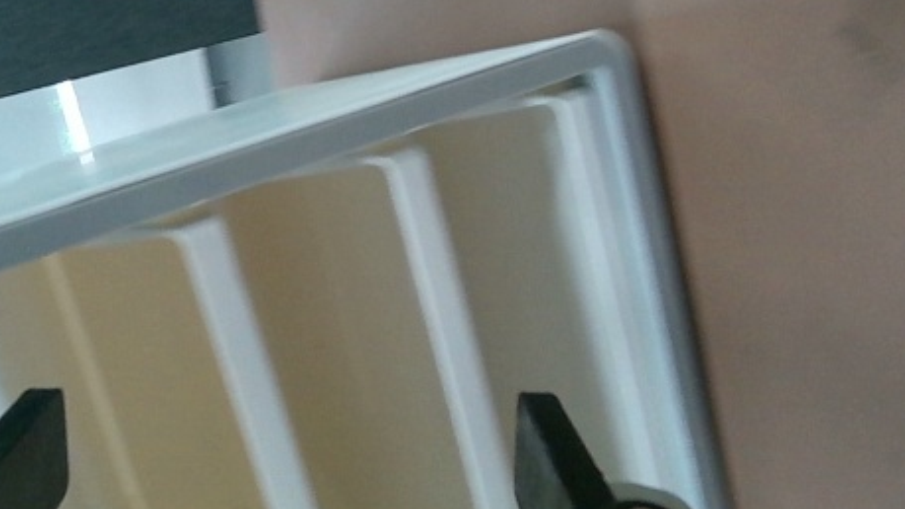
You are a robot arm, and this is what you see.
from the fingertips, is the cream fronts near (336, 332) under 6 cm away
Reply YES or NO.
NO
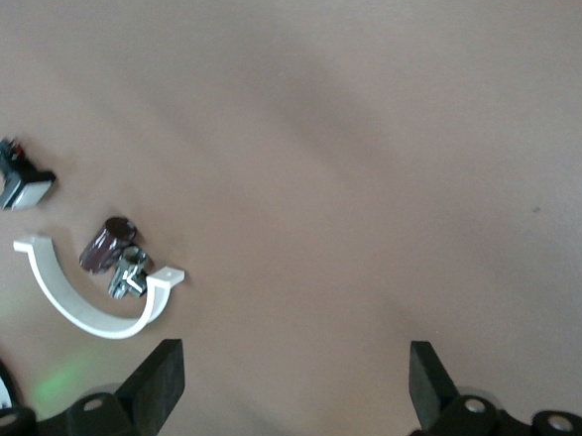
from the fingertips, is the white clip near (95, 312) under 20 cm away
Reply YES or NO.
NO
